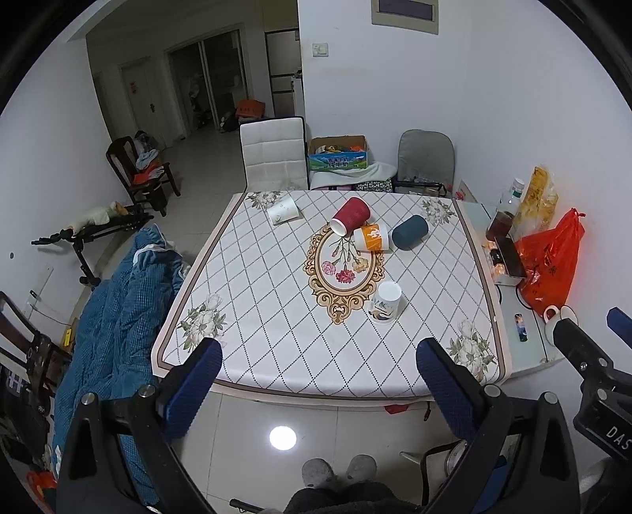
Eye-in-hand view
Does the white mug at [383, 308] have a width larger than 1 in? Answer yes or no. yes
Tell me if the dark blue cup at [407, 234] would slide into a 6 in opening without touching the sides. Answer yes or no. yes
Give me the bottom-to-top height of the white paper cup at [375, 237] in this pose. Its top is 3.1 in up.
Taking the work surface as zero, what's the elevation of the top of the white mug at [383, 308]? It reaches 3.5 in.
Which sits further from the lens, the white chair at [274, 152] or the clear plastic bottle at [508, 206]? I think the white chair.
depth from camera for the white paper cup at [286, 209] I'd estimate 29.4 in.
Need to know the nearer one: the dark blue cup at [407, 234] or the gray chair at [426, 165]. Pretty sure it's the dark blue cup.
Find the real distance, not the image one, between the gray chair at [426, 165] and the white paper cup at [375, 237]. Close to 42.6 in.
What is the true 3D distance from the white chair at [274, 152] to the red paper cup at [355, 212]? That's roughly 37.3 in.
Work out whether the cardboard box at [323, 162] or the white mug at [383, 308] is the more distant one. The cardboard box, I'd say.
